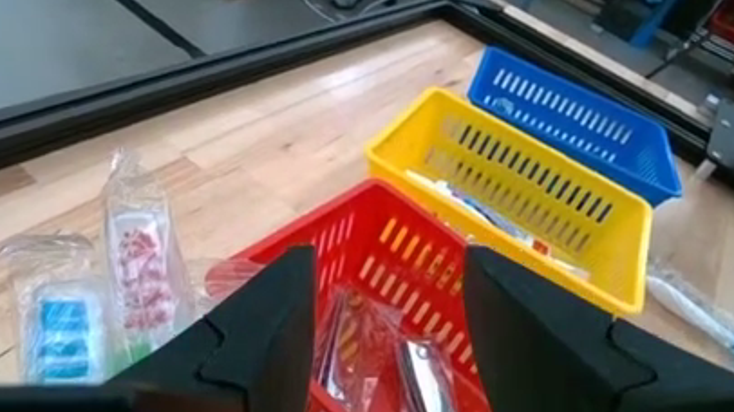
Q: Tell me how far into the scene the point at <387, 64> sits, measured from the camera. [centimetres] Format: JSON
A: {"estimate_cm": 52.0}
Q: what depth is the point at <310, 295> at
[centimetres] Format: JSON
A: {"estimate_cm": 9.8}
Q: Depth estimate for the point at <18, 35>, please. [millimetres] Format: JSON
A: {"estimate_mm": 1781}
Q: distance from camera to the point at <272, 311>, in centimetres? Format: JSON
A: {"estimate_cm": 7.9}
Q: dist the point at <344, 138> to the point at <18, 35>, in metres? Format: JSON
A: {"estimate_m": 1.827}
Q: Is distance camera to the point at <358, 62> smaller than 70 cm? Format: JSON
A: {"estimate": true}
